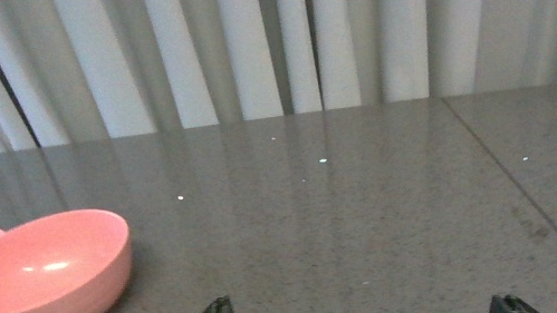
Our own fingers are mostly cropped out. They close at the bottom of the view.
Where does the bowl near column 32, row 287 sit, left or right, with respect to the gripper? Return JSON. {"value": "left"}
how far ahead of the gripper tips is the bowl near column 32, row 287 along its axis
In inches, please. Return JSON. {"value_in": 8.4}
